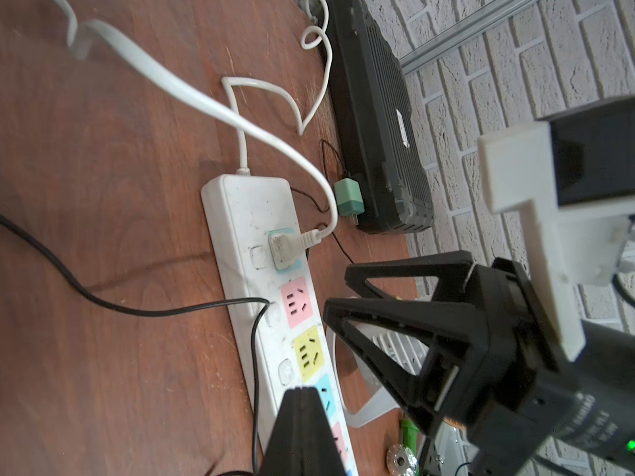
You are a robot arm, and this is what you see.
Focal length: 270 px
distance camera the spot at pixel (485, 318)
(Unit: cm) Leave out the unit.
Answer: 13.2
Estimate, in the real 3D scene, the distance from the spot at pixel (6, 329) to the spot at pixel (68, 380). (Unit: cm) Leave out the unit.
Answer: 3.2
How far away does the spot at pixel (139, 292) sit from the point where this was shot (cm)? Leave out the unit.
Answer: 14.9
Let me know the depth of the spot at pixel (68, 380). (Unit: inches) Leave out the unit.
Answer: 4.6
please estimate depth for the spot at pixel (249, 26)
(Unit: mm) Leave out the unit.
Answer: 283
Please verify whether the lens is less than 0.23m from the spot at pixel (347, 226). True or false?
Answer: false
